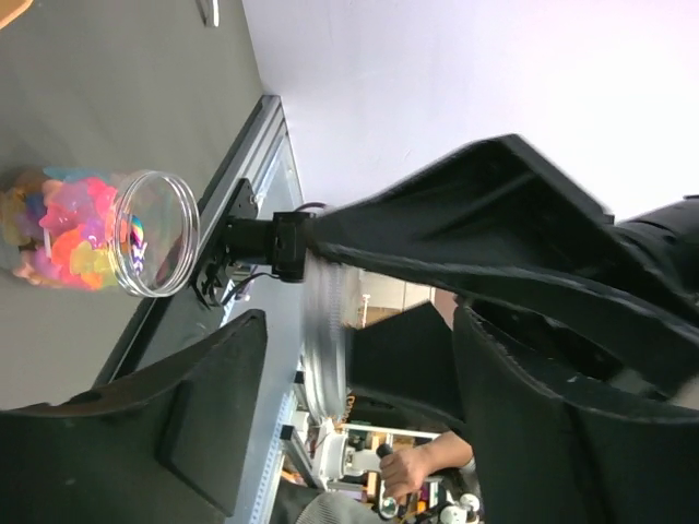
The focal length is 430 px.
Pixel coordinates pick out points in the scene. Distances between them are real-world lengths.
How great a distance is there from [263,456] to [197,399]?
0.777 m

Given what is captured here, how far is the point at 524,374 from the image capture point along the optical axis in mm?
85

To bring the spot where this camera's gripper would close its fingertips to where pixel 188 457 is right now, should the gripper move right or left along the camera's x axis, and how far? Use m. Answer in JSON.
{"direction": "left", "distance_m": 0.033}

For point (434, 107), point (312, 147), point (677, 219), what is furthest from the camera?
point (312, 147)

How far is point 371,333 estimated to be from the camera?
22.4 centimetres

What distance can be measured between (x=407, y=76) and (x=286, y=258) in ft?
1.230

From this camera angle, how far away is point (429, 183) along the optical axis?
15.9 cm

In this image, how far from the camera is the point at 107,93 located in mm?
349

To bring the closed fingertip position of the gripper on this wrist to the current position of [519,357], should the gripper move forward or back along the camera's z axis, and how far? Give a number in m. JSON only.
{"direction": "back", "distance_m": 0.053}

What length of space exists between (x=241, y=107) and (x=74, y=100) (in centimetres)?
31.6

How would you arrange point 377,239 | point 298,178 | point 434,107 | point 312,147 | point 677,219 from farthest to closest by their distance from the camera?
point 298,178 → point 312,147 → point 434,107 → point 677,219 → point 377,239

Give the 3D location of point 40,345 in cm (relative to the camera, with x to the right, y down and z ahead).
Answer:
(-22.7, 6.0, 30.4)

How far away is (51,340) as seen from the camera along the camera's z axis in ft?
1.026

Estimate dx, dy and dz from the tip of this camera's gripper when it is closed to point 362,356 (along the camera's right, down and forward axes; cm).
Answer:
(0.3, 2.8, 6.4)

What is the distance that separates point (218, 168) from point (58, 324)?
0.302 meters

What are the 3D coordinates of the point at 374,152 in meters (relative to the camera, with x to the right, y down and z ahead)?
(0.036, -0.208, 0.803)

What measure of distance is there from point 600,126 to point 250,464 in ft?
2.673

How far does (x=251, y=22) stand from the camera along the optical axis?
2.132 ft

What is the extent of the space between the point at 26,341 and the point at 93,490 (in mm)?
303

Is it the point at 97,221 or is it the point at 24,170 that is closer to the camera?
the point at 97,221

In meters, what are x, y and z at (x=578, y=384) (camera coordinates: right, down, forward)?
(0.042, 0.023, 0.080)

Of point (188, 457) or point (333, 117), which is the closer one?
point (188, 457)

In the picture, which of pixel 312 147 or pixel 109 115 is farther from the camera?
pixel 312 147

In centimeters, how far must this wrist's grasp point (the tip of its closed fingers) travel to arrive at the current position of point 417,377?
7.5

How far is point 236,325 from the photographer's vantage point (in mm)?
121

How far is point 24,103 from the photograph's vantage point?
0.278m

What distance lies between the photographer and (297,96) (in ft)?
2.421
